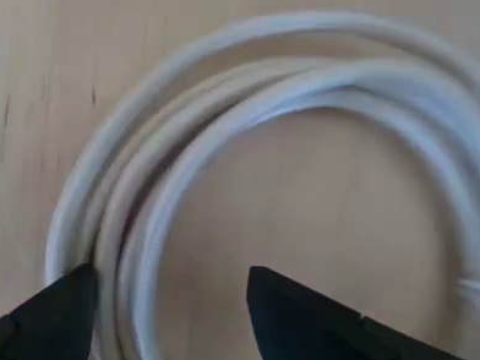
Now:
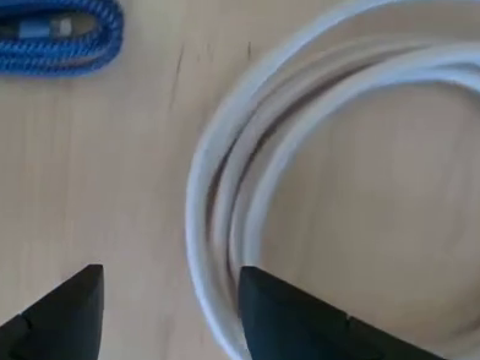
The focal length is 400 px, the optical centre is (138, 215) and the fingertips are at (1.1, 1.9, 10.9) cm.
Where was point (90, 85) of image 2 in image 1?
out of view
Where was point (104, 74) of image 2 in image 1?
out of view
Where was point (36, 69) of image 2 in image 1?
out of view
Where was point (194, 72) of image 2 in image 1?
[25, 123]
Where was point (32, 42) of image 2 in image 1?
out of view
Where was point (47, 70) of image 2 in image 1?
out of view
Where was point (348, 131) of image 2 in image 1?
[232, 170]
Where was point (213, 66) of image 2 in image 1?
[51, 115]
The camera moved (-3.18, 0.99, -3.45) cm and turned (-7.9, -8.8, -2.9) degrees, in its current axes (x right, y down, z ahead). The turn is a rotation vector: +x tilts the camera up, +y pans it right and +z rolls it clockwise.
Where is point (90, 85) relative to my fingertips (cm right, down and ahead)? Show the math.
In image 1: out of view, so can't triangulate
Estimated depth ≈ 14.1 cm
Right of the camera = (x - centre x) · depth / focal length = (90 - 138) · 14.1 / 400 = -1.7 cm
Down from the camera = (y - centre y) · depth / focal length = (85 - 215) · 14.1 / 400 = -4.6 cm
From the fingertips = (right, down, depth) - fingertips = (-1.7, -4.6, 14.1) - (1.1, 1.9, 10.9) = (-2.8, -6.5, 3.2) cm
If I closed now, would that point be between the fingertips? no
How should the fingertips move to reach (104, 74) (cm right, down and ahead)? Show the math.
In image 1: out of view, so can't triangulate
Estimated depth ≈ 14.1 cm
Right of the camera = (x - centre x) · depth / focal length = (104 - 138) · 14.1 / 400 = -1.2 cm
Down from the camera = (y - centre y) · depth / focal length = (74 - 215) · 14.1 / 400 = -5.0 cm
From the fingertips = (right, down, depth) - fingertips = (-1.2, -5.0, 14.1) - (1.1, 1.9, 10.9) = (-2.3, -6.9, 3.2) cm
If I closed now, would that point be between the fingertips? no
